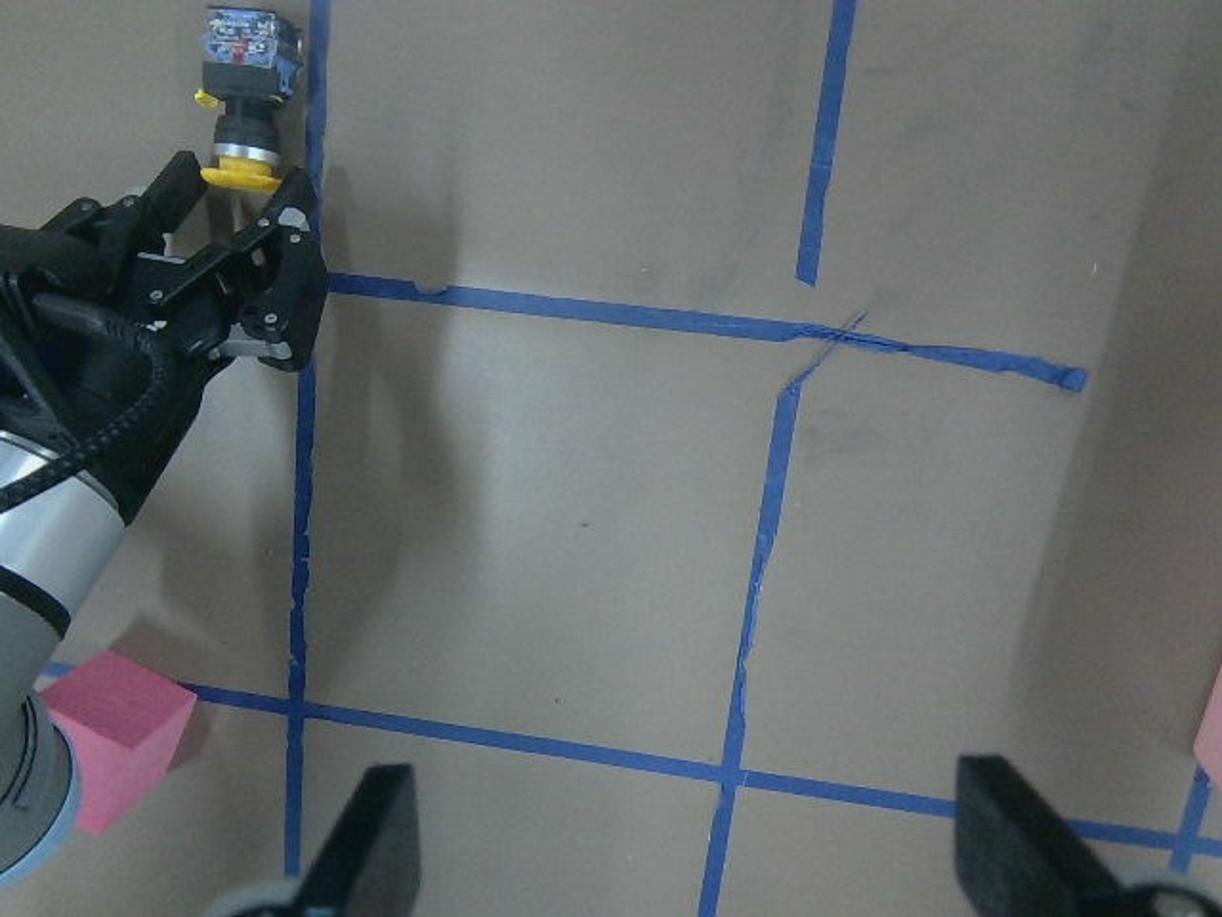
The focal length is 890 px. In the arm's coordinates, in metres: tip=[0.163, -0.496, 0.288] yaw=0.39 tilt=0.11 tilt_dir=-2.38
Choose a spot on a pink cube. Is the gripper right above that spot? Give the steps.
Pink cube: pixel (125, 715)
Spot straight below the gripper: (704, 491)
Error right in the picture ≈ -0.303 m
Error up in the picture ≈ -0.111 m
Picture right, in the arm's axes = (cos(yaw), sin(yaw)) = (cos(0.39), sin(0.39)) = (0.925, 0.380)
Picture up, in the arm's axes = (-sin(yaw), cos(yaw)) = (-0.380, 0.925)
Move = error right × picture right + error up × picture up = -0.303 × (0.925, 0.380) + (-0.111) × (-0.380, 0.925) = (-0.238, -0.218) m
Target = tip + move = (0.163, -0.496) + (-0.238, -0.218) = (-0.075, -0.714) m
Distance to move = √((-0.238)² + (-0.218)²) = 0.323 m
Lined up (within 0.02 m)? 0.323 ≥ 0.02, so no
